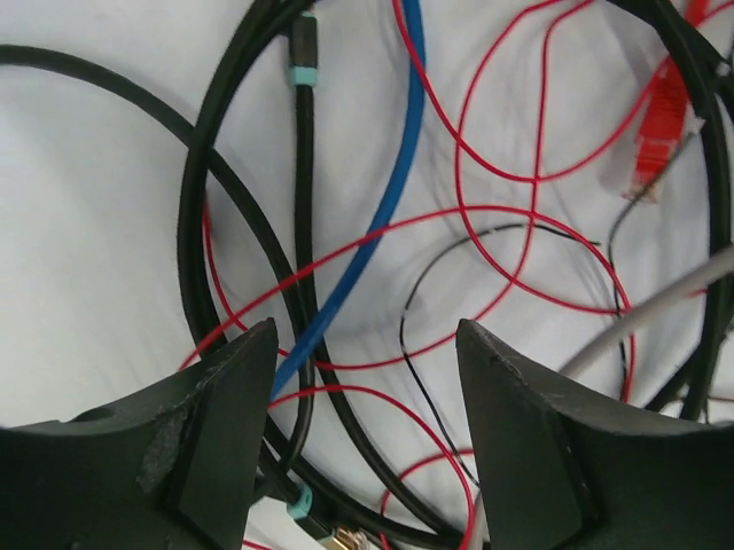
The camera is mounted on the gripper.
Q1. Measure the spot at pixel <471, 258> to the spot at pixel <539, 422>, straight line.
A. 2.2 inches
B. 4.0 inches
A1. B.

Q2. Which one is closer up, the spot at pixel <531, 18> or the spot at pixel <718, 417>?
A. the spot at pixel <718, 417>
B. the spot at pixel <531, 18>
A2. B.

Q3. Distance, the spot at pixel <492, 432> to the spot at pixel <330, 378>?
A. 5.8 inches
B. 3.3 inches
C. 1.9 inches
A3. B.

Q4. For the spot at pixel <471, 258> and the spot at pixel <239, 34>, which is farther from the camera?
A. the spot at pixel <239, 34>
B. the spot at pixel <471, 258>
A4. B.

Q5. Estimate the distance that separates the spot at pixel <718, 417> and the spot at pixel <239, 34>.
A. 9.6 inches
B. 6.1 inches
A5. A.

